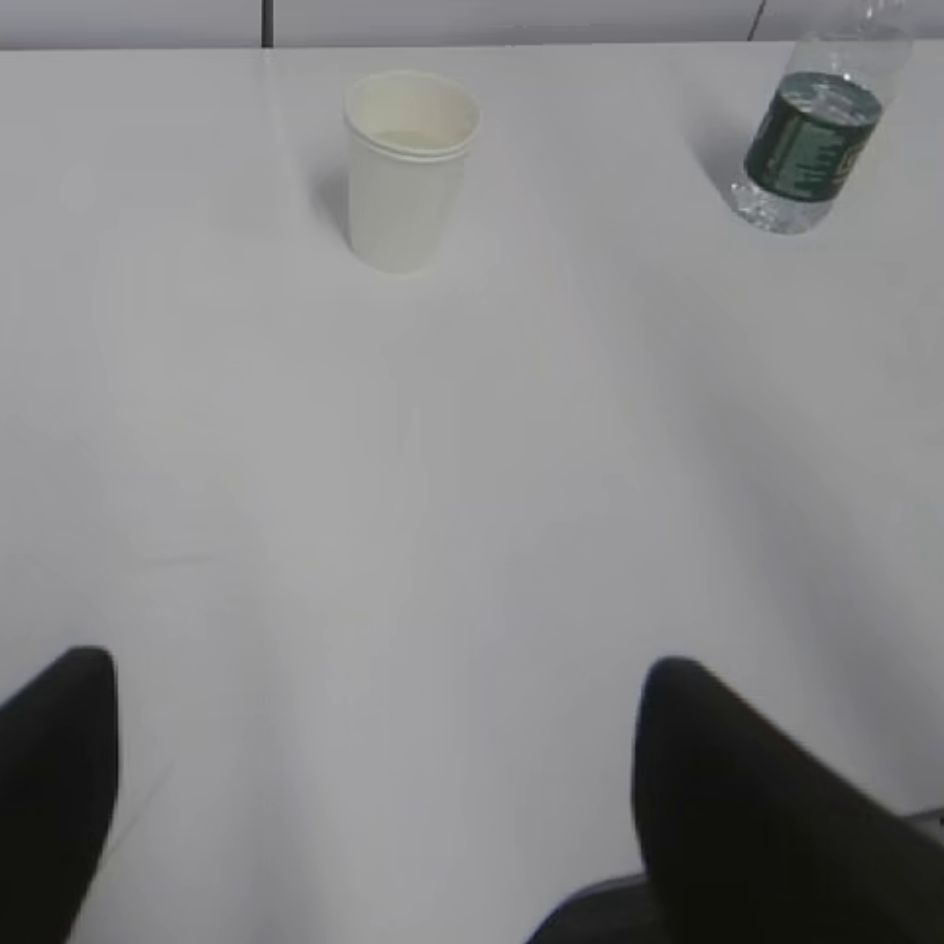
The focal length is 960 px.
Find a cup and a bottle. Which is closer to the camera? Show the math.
Cup: pixel (410, 166), depth ≈ 46.9 cm
Bottle: pixel (807, 144), depth ≈ 55.0 cm
Compare the depths: 46.9 < 55.0
Closer: cup
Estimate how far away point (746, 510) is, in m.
0.447
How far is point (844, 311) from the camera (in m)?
0.548
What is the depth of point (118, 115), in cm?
61.2
